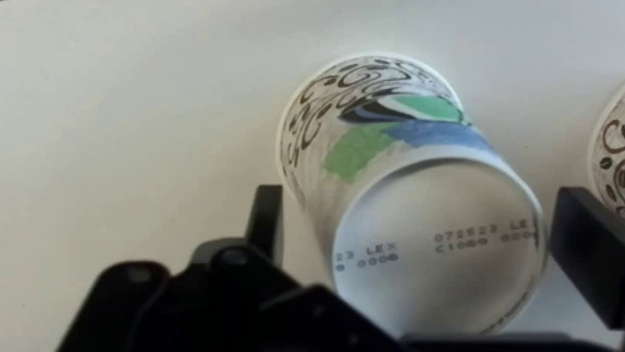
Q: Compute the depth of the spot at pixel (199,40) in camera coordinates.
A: 0.241 m
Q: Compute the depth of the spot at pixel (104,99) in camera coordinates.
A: 0.246 m
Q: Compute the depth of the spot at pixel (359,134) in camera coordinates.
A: 0.170 m
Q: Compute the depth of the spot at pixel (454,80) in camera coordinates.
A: 0.253 m
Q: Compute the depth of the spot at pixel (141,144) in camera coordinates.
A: 0.254 m
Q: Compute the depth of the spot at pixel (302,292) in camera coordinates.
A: 0.099 m
